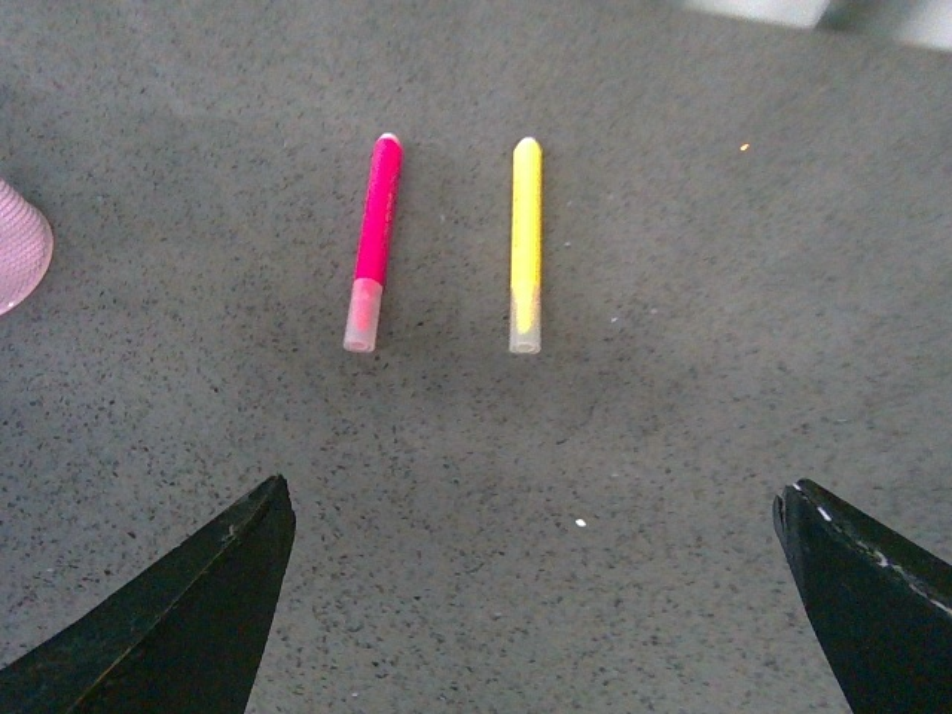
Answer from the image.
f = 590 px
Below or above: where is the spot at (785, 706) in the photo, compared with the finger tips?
below

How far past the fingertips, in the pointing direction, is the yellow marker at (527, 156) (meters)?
0.276 m

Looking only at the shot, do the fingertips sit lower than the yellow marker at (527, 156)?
yes

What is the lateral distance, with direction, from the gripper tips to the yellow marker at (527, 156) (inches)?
right: 0.8 in

